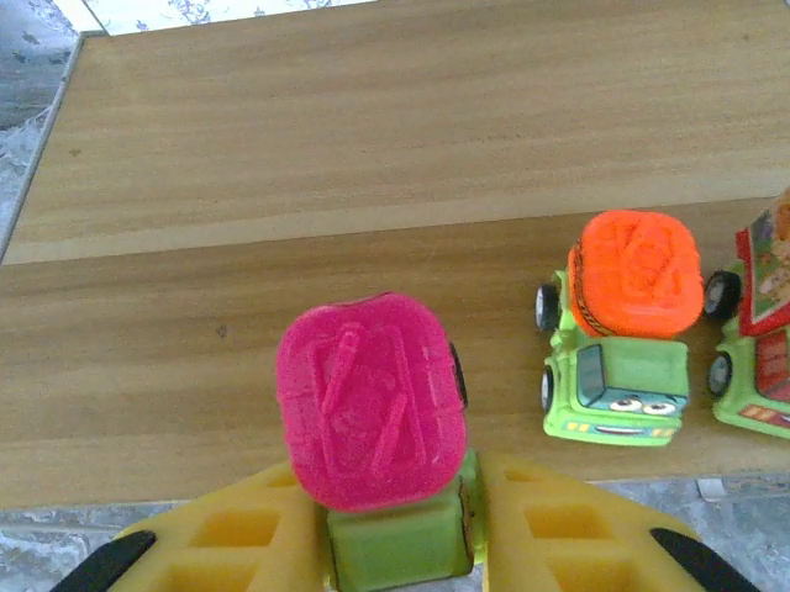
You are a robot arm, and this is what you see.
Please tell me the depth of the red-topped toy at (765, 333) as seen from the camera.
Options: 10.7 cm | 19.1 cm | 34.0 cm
10.7 cm
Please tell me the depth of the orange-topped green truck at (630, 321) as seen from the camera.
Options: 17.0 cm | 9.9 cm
9.9 cm
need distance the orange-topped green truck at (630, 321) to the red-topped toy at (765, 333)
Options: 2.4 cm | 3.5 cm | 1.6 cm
3.5 cm
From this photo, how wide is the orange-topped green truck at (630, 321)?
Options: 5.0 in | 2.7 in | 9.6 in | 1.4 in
1.4 in
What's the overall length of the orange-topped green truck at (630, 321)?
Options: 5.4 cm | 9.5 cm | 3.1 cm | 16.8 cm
5.4 cm
